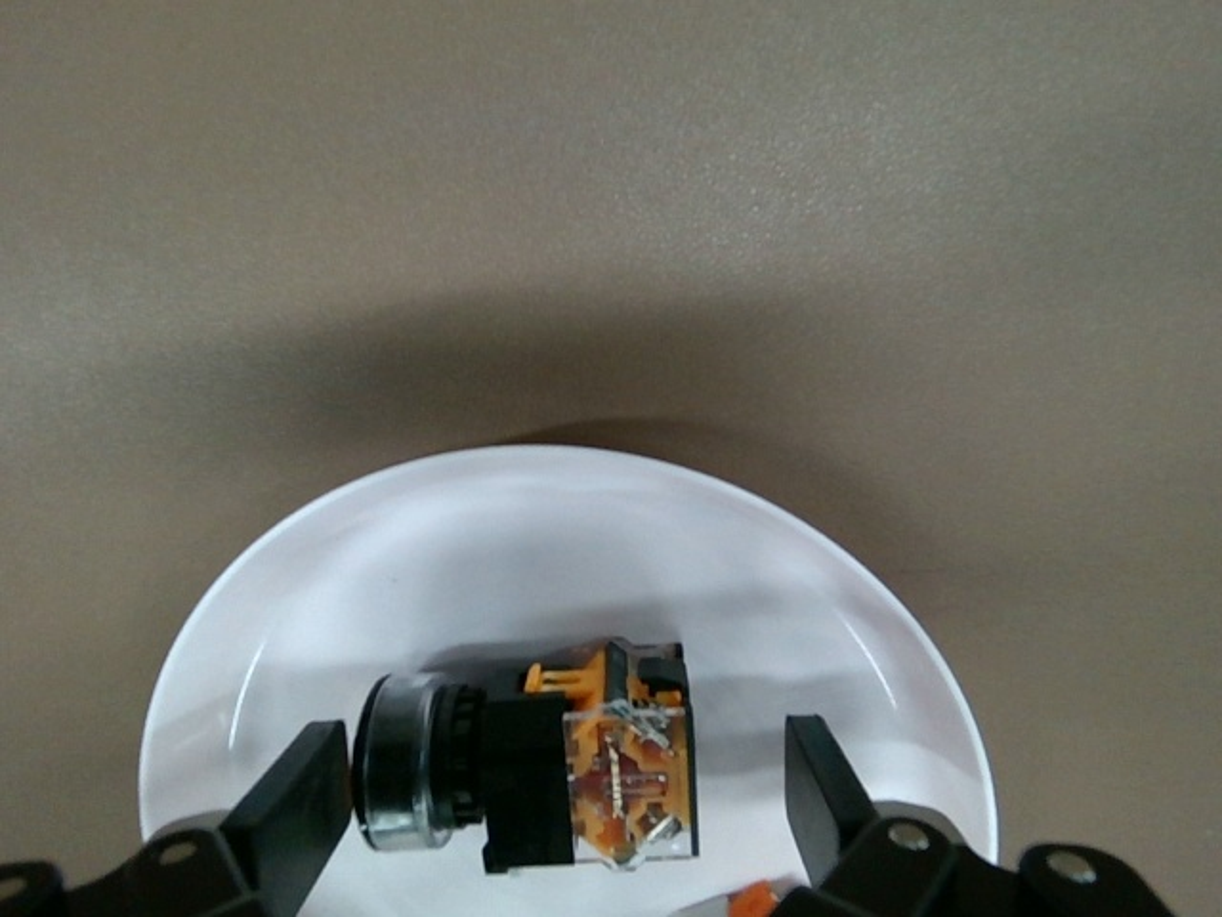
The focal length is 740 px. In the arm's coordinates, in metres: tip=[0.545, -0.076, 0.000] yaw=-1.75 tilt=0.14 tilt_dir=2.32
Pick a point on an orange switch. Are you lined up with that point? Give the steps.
Orange switch: at (554, 755)
Spot straight below the gripper: (566, 730)
Gap right in the picture ≈ 0.001 m
Gap up in the picture ≈ 0.007 m (as if seen from straight overhead; perspective puts the point's pixel below the landing spot)
Picture right, in the arm's axes = (cos(yaw), sin(yaw)) = (cos(-1.75), sin(-1.75)) = (-0.178, -0.984)
Picture up, in the arm's axes = (-sin(yaw), cos(yaw)) = (0.984, -0.178)
Move = gap right × picture right + gap up × picture up = 0.001 × (-0.178, -0.984) + 0.007 × (0.984, -0.178) = (0.007, -0.002) m
New position = tip + move = (0.545, -0.076) + (0.007, -0.002) = (0.552, -0.078) m
Length of the move = √(0.007² + (-0.002)²) = 0.007 m
Lined up (within 0.02 m)? 0.007 < 0.02, so yes
